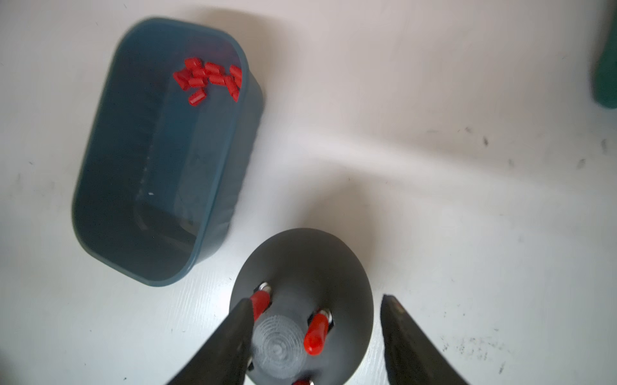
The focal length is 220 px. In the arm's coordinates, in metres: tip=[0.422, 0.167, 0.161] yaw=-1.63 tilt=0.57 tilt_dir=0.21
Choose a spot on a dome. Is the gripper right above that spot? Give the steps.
Dome: at (350, 267)
Where the gripper would land: (328, 273)
Offset right in the picture: about 0.014 m
Offset up in the picture: about 0.001 m
Picture right, in the arm's axes = (cos(yaw), sin(yaw)) = (cos(-1.63), sin(-1.63)) = (-0.059, -0.998)
Picture up, in the arm's axes = (-sin(yaw), cos(yaw)) = (0.998, -0.059)
Move = offset right * picture right + offset up * picture up = 0.014 * (-0.059, -0.998) + 0.001 * (0.998, -0.059) = (0.000, -0.014) m
Target = tip + move = (0.422, 0.167) + (0.000, -0.014) = (0.422, 0.153) m
Distance to move = sqrt(0.000^2 + (-0.014)^2) = 0.014 m
Lined up (within 0.02 m)? 0.014 < 0.02, so yes
